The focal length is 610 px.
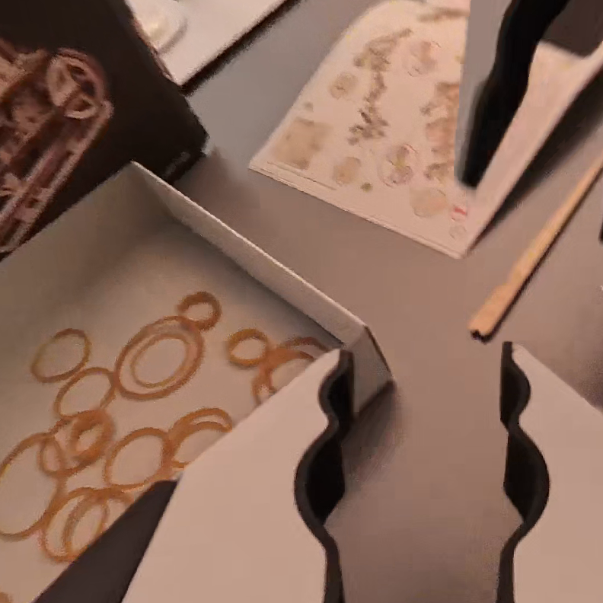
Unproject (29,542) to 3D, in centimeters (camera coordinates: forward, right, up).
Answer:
(24.5, -9.9, -9.3)

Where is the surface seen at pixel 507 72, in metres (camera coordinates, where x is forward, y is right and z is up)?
(0.147, 0.050, 0.053)

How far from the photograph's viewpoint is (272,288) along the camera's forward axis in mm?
277

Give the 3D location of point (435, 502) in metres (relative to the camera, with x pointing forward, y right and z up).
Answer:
(0.189, 0.044, -0.066)

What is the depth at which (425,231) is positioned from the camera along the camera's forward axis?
0.878ft

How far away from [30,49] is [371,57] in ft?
0.498

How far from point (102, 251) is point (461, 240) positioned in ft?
0.580

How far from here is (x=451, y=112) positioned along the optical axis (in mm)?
294

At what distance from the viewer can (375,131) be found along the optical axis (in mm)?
314

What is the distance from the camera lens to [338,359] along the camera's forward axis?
0.415ft

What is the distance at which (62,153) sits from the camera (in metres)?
0.324

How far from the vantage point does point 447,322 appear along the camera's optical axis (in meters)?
0.234

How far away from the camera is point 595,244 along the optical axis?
229mm

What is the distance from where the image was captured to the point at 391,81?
1.065 ft
